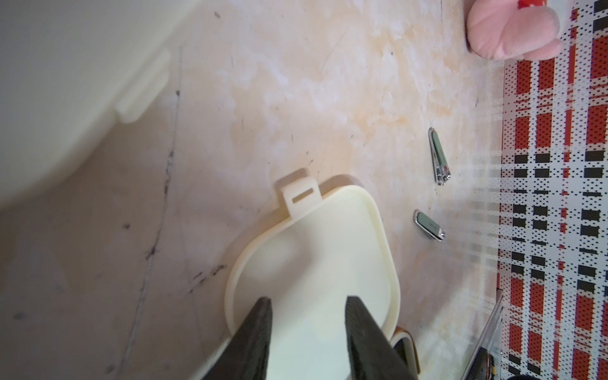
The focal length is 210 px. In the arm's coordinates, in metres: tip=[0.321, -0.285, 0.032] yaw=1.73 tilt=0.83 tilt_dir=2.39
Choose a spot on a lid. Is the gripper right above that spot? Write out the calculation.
Lid: pixel (312, 257)
Where the gripper would land: (289, 297)
Gap right in the picture: about 0.015 m
Gap up in the picture: about 0.016 m
Picture right, in the arm's axes = (cos(yaw), sin(yaw)) = (cos(1.73), sin(1.73)) = (-0.159, 0.987)
Picture up, in the arm's axes = (-sin(yaw), cos(yaw)) = (-0.987, -0.159)
Move = gap right * picture right + gap up * picture up = 0.015 * (-0.159, 0.987) + 0.016 * (-0.987, -0.159) = (-0.018, 0.012) m
Goal = tip + move = (0.321, -0.285) + (-0.018, 0.012) = (0.303, -0.273) m
Length of the move = sqrt((-0.018)^2 + 0.012^2) = 0.022 m
Lined up (within 0.02 m)? 0.022 >= 0.02, so no
